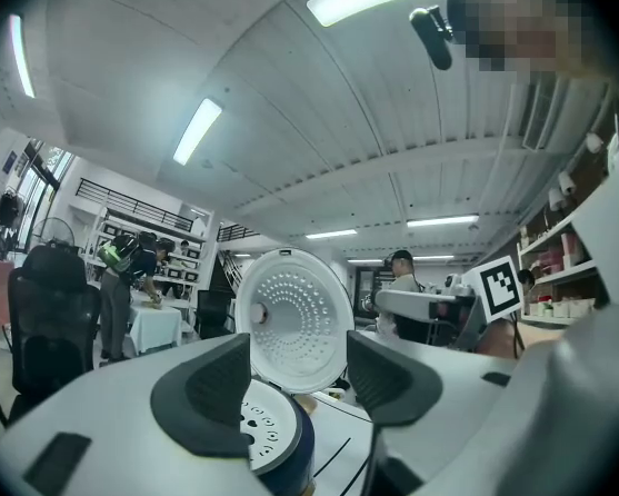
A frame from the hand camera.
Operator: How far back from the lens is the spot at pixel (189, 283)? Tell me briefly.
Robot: About 2.57 m from the camera.
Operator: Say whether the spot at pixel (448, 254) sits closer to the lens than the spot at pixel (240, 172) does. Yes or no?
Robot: No
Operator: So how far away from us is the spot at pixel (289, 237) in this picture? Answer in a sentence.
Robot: The camera is 5.07 m from the spot at pixel (289, 237).
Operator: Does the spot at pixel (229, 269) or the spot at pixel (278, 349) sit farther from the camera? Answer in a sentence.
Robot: The farther one is the spot at pixel (229, 269).
